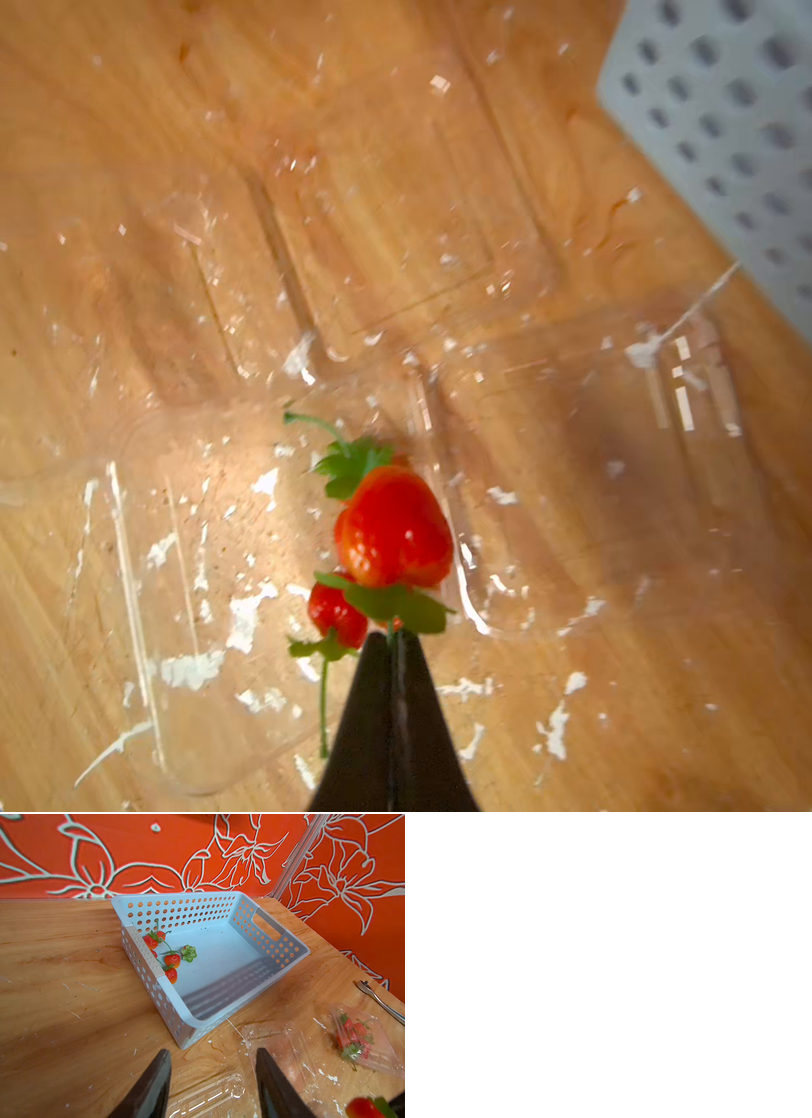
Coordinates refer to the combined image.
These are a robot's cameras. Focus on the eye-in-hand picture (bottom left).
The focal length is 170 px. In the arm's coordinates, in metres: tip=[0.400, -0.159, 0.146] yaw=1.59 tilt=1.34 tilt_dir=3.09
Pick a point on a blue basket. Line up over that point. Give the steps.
Blue basket: pixel (270, 940)
Spot straight below the gripper: (174, 1108)
Gap right in the image ≈ 0.156 m
Gap up in the image ≈ 0.273 m
Image right, in the arm's axes = (cos(yaw), sin(yaw)) = (cos(1.59), sin(1.59)) = (-0.019, 1.000)
Image up, in the arm's axes = (-sin(yaw), cos(yaw)) = (-1.000, -0.019)
Move = gap right * image right + gap up * image up = 0.156 * (-0.019, 1.000) + 0.273 * (-1.000, -0.019) = (-0.276, 0.151) m
Goal = tip + move = (0.400, -0.159) + (-0.276, 0.151) = (0.124, -0.008) m
Distance to move = sqrt((-0.276)^2 + 0.151^2) = 0.315 m
Already lined up (within 0.02 m)? 0.315 >= 0.02, so no
